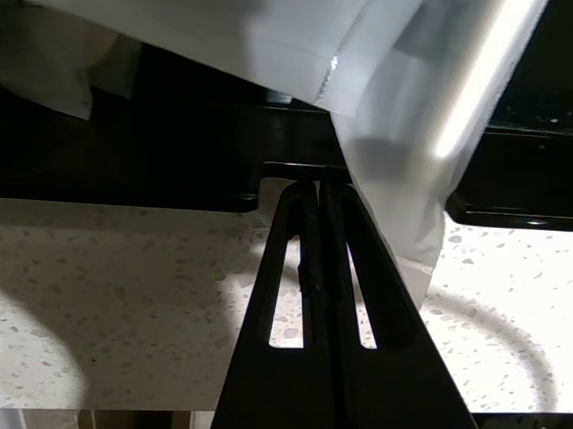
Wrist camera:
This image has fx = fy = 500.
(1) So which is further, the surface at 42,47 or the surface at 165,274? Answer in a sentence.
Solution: The farther one is the surface at 165,274.
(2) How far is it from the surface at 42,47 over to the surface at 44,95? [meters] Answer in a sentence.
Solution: That's roughly 0.011 meters.
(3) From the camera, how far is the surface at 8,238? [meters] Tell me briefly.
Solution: 0.158 meters from the camera.
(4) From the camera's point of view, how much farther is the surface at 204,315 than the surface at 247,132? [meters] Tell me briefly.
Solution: Roughly 0.058 meters.
